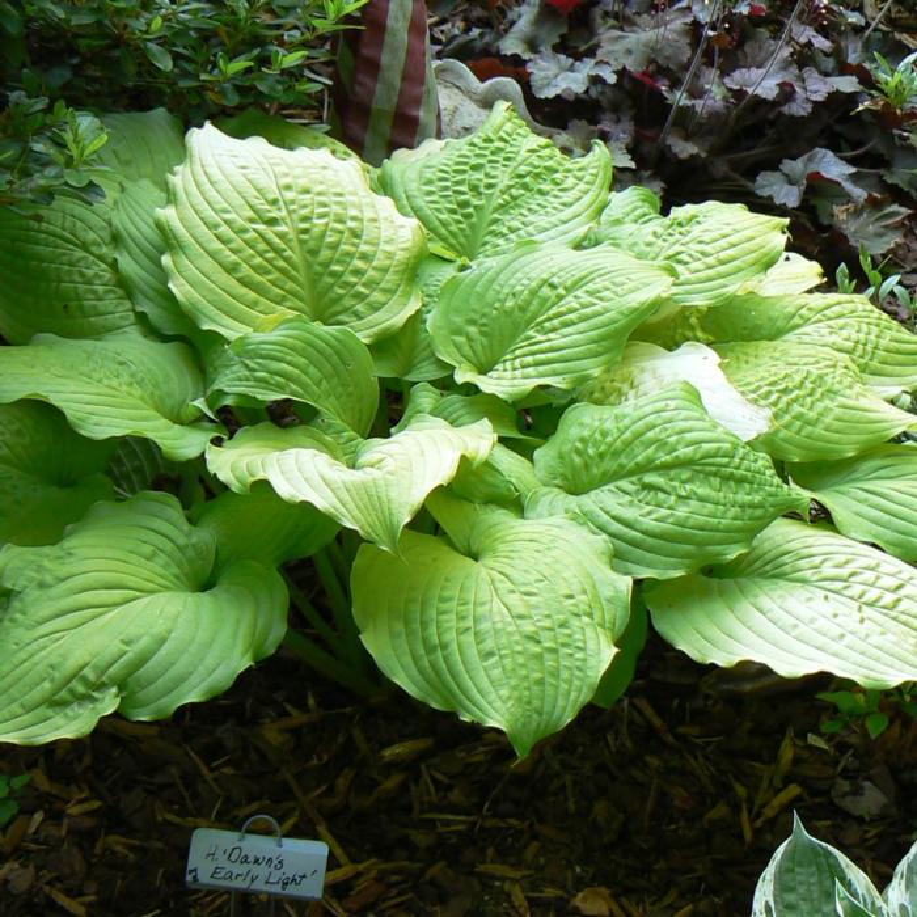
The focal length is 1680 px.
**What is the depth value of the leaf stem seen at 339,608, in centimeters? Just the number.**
125.1

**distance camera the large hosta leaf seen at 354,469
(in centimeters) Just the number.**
110.2

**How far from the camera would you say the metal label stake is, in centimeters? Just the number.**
104.9

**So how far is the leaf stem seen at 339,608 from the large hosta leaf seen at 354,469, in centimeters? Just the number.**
18.3

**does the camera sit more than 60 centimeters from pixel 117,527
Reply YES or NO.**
YES

